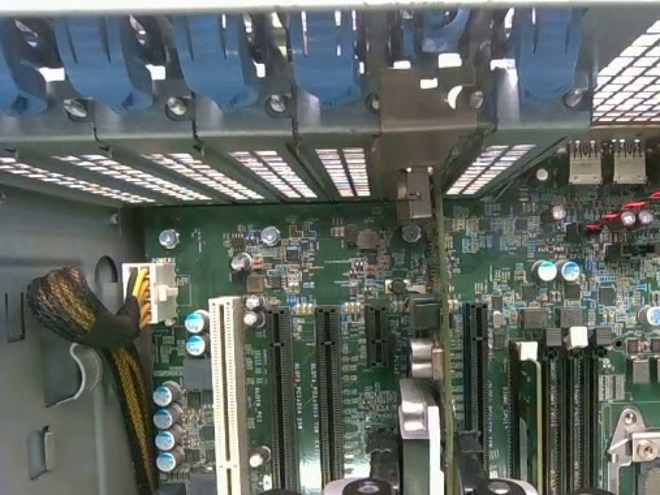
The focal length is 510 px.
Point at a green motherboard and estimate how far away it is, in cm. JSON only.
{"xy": [611, 296], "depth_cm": 21.9}
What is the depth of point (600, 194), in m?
0.216
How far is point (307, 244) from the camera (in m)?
0.215
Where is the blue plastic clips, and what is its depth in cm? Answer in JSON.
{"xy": [324, 56], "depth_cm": 9.1}
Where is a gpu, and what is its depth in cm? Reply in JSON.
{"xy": [425, 400], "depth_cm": 15.6}
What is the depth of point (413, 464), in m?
0.145
